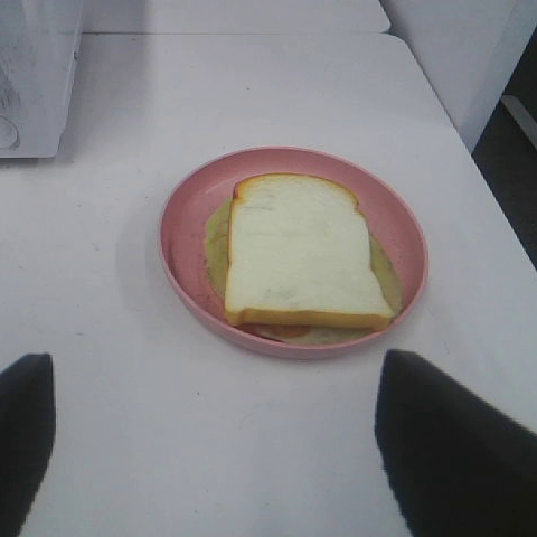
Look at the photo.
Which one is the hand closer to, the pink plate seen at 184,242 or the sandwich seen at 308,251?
the sandwich
